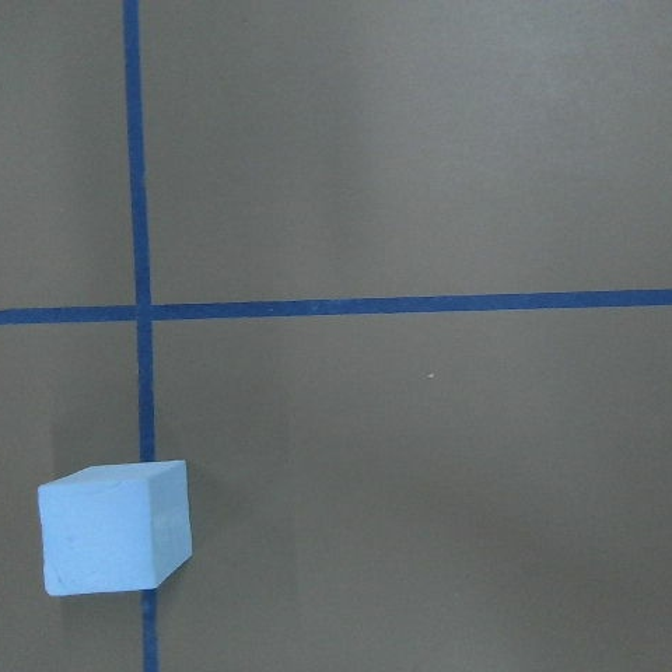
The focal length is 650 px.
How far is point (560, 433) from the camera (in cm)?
40.2
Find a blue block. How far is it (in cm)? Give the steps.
Location: (115, 518)
Endpoints: (42, 533), (190, 522)
Apparent span = sqrt((190 - 42)^2 + (533 - 522)^2) = 148 px
Physical span ≈ 8.3 cm
Distance from the camera = focal length * physical span / apparent span = 650 * 8.3 / 148 = 36.5 cm
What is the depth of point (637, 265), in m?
0.402
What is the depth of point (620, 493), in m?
0.400
